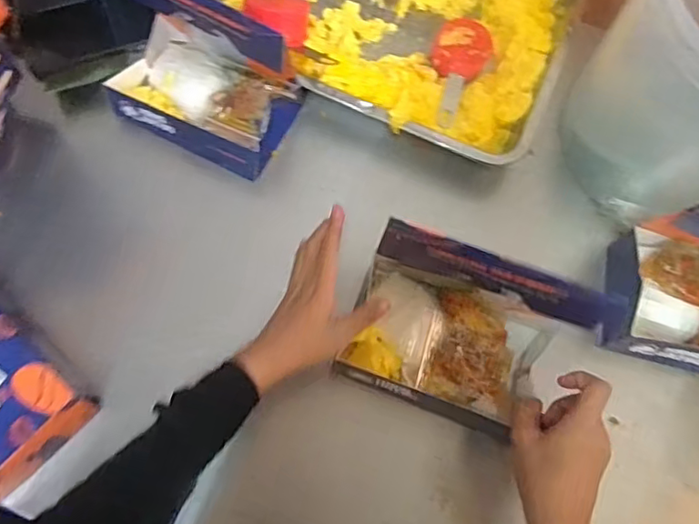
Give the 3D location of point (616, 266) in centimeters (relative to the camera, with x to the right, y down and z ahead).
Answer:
(25.6, 0.2, 58.3)

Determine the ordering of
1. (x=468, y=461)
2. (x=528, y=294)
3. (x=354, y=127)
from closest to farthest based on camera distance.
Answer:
(x=528, y=294) → (x=468, y=461) → (x=354, y=127)

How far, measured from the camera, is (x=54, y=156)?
2.125ft

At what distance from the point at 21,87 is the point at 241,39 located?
274mm

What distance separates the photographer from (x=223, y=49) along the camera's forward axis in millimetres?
590

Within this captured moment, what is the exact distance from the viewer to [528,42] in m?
0.64

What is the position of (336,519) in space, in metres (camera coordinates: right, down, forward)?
(-0.014, 0.230, 0.543)

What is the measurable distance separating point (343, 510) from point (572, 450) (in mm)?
215

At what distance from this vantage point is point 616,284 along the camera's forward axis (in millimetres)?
574

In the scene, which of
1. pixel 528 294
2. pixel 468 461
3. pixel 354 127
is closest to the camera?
pixel 528 294

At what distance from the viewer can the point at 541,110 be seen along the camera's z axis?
1.984ft

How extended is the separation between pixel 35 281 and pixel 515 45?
0.62 meters

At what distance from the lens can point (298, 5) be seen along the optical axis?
0.61 meters

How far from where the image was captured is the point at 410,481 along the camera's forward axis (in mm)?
547

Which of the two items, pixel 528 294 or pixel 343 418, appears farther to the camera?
pixel 343 418

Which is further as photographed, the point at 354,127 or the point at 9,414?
the point at 354,127

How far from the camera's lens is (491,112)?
611mm

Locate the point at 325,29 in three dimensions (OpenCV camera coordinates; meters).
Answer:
(-0.029, -0.270, 0.655)

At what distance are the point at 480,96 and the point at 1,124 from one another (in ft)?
1.65

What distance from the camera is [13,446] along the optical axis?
0.45m

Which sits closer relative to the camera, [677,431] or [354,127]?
[677,431]

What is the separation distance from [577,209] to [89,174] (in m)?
0.56

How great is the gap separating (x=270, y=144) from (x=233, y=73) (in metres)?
0.09
